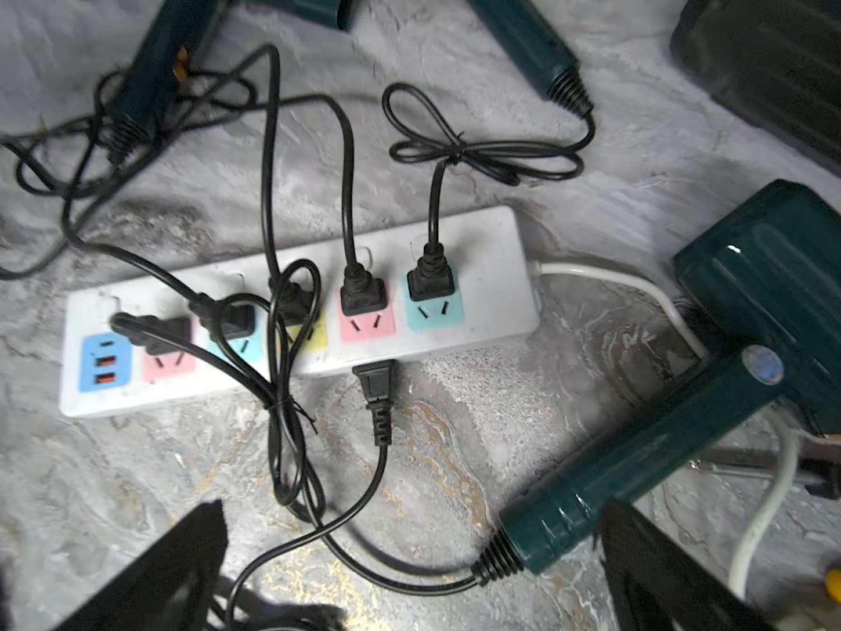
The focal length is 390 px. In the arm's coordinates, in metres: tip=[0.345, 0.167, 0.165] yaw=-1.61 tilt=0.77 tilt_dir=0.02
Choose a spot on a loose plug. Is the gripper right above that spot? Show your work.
Loose plug: pixel (376, 385)
Spot straight below the gripper: (438, 471)
Gap right in the image ≈ -0.037 m
Gap up in the image ≈ 0.047 m
Image right, in the arm's axes = (cos(yaw), sin(yaw)) = (cos(-1.61), sin(-1.61)) = (-0.039, -0.999)
Image up, in the arm's axes = (-sin(yaw), cos(yaw)) = (0.999, -0.039)
Move = gap right × image right + gap up × image up = -0.037 × (-0.039, -0.999) + 0.047 × (0.999, -0.039) = (0.048, 0.035) m
Target = tip + move = (0.345, 0.167) + (0.048, 0.035) = (0.393, 0.202) m
Distance to move = √(0.048² + 0.035²) = 0.059 m
Lined up (within 0.02 m)? 0.059 ≥ 0.02, so no
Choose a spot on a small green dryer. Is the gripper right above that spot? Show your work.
Small green dryer: pixel (816, 313)
Spot straight below the gripper: (438, 471)
Gap right in the image ≈ 0.180 m
Gap up in the image ≈ 0.074 m
Image right, in the arm's axes = (cos(yaw), sin(yaw)) = (cos(-1.61), sin(-1.61)) = (-0.039, -0.999)
Image up, in the arm's axes = (-sin(yaw), cos(yaw)) = (0.999, -0.039)
Move = gap right × image right + gap up × image up = 0.180 × (-0.039, -0.999) + 0.074 × (0.999, -0.039) = (0.067, -0.183) m
Target = tip + move = (0.345, 0.167) + (0.067, -0.183) = (0.412, -0.016) m
Distance to move = √(0.067² + (-0.183)²) = 0.195 m
Lined up (within 0.02 m)? 0.195 ≥ 0.02, so no
